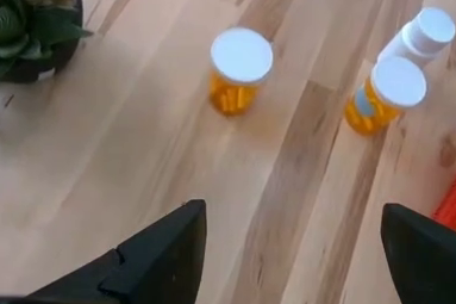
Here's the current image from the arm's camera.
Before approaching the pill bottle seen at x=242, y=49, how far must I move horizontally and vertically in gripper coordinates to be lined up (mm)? The gripper should go 27 millimetres left and 33 millimetres up.
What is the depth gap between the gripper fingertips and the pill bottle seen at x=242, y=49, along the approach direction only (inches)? I'd say 7.6 inches.
